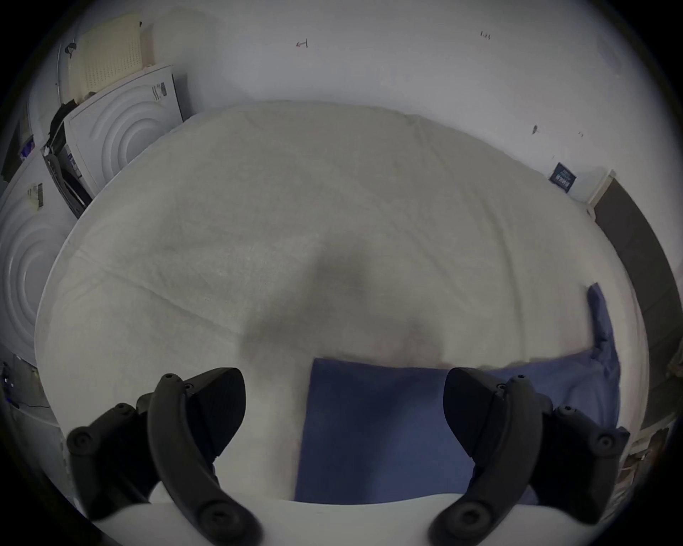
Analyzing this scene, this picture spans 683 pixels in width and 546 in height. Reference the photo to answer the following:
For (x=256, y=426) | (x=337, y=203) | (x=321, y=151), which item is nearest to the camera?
(x=256, y=426)

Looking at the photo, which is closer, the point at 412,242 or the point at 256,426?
the point at 256,426

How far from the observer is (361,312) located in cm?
15.5

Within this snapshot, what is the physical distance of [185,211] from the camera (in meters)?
0.20

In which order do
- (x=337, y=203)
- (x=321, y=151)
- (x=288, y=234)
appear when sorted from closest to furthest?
1. (x=288, y=234)
2. (x=337, y=203)
3. (x=321, y=151)

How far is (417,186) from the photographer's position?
0.26 meters

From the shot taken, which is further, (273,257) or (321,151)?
(321,151)

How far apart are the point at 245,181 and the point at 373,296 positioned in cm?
22.4

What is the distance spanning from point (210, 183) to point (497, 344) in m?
0.40

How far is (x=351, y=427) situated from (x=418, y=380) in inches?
2.30

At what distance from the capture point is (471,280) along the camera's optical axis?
0.585ft

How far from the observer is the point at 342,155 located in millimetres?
285

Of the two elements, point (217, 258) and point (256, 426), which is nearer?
point (256, 426)

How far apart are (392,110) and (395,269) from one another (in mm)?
705

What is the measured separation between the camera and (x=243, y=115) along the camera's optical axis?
43.6 centimetres

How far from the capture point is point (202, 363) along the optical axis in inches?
4.80

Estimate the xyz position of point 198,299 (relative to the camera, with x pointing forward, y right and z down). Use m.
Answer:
(0.148, -0.125, 0.023)

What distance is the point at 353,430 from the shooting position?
0.357 ft

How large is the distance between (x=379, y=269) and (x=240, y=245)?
0.438 feet

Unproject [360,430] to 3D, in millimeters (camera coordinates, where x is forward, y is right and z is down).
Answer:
(109, 13, 105)

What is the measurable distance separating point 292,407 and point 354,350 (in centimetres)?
6.0

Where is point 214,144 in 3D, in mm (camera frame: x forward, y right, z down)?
(316, -270, -274)

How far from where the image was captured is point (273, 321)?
0.478 feet
